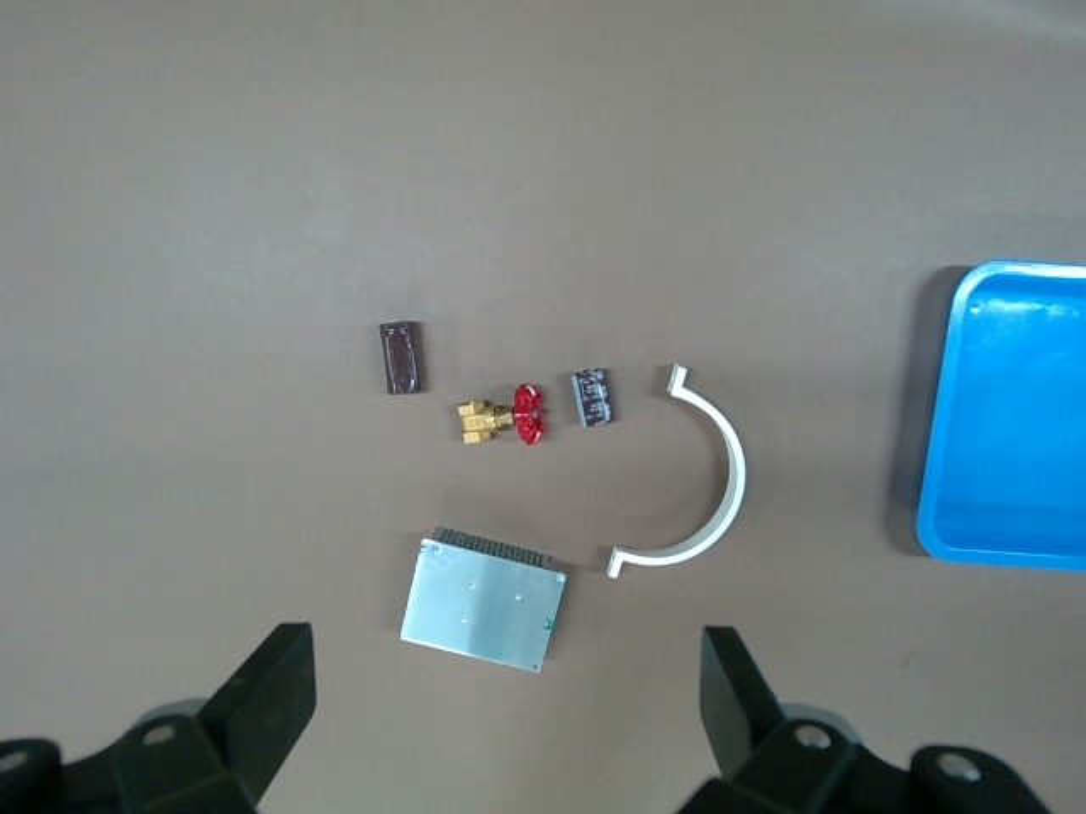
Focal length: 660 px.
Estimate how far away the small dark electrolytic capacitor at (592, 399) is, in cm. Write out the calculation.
Physical size ~ 4.8 cm
Opposite edges: (588, 371), (596, 426)
Size in the image = sqrt((596 - 588)**2 + (426 - 371)**2) = 56 px
Distance = focal length * physical size / size in the image = 660 * 4.8 / 56 = 56.6 cm
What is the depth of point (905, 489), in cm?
59.9
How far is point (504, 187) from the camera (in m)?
0.563
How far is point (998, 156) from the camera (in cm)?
55.6
